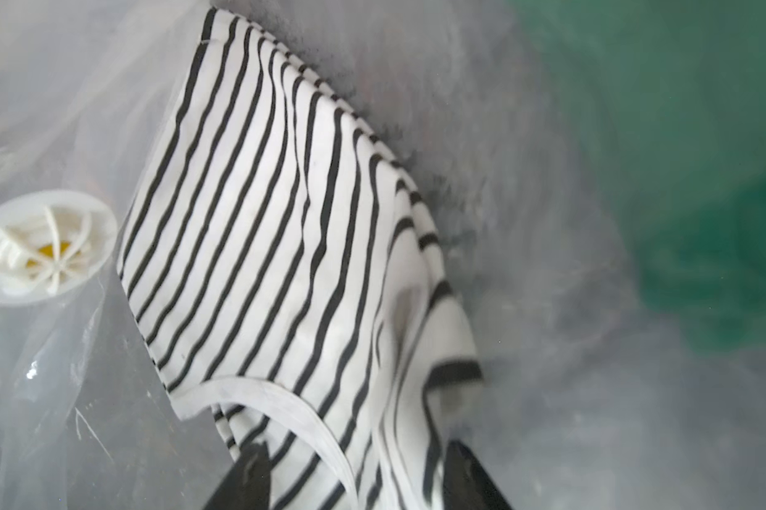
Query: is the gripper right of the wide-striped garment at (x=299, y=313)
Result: yes
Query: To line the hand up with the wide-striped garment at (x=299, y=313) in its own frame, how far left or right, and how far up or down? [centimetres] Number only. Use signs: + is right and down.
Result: [-3.8, 5.2]
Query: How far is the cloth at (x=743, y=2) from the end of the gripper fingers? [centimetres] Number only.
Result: 17.0
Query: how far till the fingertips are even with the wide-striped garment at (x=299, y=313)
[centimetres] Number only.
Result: 11.7
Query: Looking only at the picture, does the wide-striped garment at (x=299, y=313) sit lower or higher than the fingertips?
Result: higher
